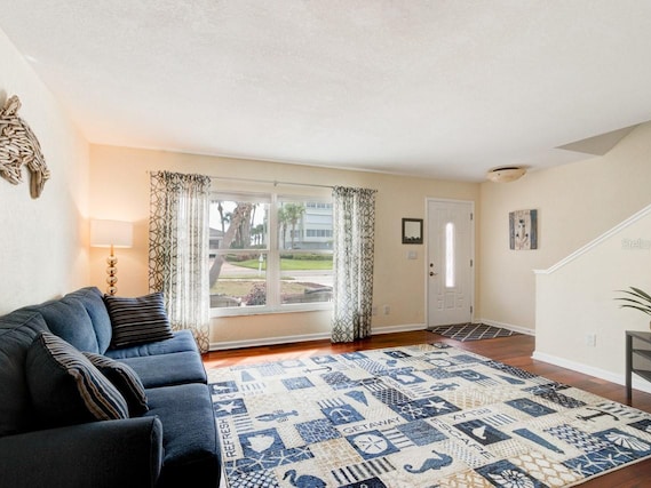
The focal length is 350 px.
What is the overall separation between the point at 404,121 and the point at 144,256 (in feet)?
10.4

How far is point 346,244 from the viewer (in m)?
4.80

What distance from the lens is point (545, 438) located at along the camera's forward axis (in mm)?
2332

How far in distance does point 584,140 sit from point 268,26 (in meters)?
4.08

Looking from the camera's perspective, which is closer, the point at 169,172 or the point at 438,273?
the point at 169,172

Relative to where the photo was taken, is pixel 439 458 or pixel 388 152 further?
pixel 388 152

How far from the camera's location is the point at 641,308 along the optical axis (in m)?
3.23

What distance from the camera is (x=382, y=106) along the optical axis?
2.90m

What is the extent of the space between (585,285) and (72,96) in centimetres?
504

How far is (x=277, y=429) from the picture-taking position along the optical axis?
7.77 feet

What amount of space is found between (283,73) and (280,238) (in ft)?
8.41

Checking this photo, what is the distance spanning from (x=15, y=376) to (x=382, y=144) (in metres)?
3.62

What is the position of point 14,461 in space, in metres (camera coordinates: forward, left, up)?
(1.00, 0.94, -0.65)

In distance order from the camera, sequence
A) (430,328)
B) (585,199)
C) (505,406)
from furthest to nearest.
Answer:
(430,328), (585,199), (505,406)

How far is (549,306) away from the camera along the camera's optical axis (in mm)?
4027

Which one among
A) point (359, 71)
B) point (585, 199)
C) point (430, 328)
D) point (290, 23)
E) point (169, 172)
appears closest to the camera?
point (290, 23)

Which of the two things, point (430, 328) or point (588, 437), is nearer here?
point (588, 437)

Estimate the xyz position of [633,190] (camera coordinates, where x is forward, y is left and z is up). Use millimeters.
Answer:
(4216, -3586, 630)

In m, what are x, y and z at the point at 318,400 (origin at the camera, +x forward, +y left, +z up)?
(2.83, 0.06, -1.28)

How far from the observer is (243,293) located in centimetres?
445

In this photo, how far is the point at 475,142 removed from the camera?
3870 mm

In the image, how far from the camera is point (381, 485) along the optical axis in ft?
6.03

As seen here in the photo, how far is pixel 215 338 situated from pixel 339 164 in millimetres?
2814
